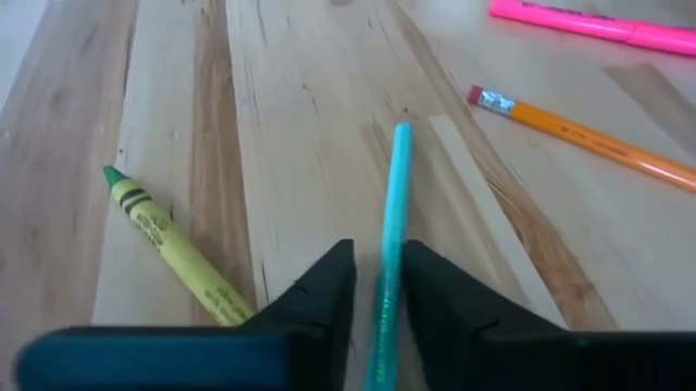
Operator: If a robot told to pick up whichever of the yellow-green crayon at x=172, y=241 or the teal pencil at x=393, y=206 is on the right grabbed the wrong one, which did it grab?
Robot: The yellow-green crayon.
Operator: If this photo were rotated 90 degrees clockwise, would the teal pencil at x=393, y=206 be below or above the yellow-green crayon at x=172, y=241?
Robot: Below.
